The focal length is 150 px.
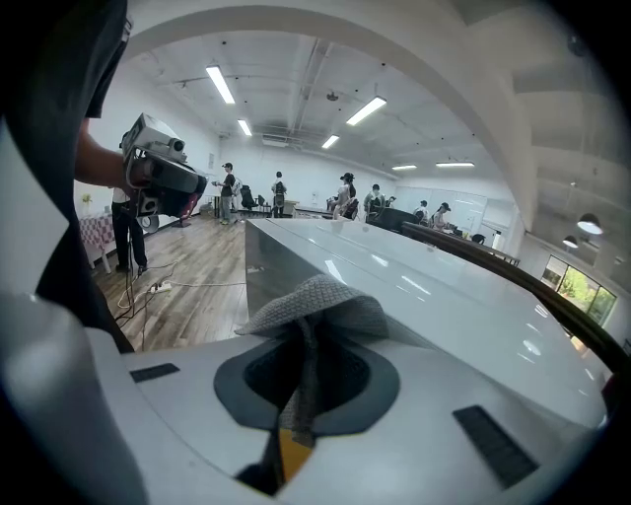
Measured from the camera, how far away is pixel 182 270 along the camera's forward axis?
1.559m

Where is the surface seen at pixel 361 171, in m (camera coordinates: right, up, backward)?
(1.799, 3.164, -5.278)

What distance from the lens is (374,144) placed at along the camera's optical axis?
14.706ft

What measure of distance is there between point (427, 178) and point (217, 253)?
6.497 metres

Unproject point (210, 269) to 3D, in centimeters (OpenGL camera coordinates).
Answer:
(-138.0, -23.3, -172.7)

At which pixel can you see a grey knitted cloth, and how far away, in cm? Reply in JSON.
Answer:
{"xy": [317, 308], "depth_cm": 8.1}

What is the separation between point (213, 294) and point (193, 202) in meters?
1.544

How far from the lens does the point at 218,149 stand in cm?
416.0

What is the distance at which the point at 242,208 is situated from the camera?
16.361 feet

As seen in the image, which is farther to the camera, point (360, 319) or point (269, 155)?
point (269, 155)

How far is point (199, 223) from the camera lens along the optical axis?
3468 millimetres

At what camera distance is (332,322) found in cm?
9.7

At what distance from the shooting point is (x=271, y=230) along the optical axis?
0.171 metres

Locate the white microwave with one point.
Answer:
[444,296]

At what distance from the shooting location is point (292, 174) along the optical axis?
16.593 ft

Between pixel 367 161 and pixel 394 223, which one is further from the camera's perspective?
pixel 367 161

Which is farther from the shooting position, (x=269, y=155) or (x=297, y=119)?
(x=269, y=155)

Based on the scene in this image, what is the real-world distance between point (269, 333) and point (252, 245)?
0.458ft

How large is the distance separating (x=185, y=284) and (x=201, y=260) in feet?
1.925
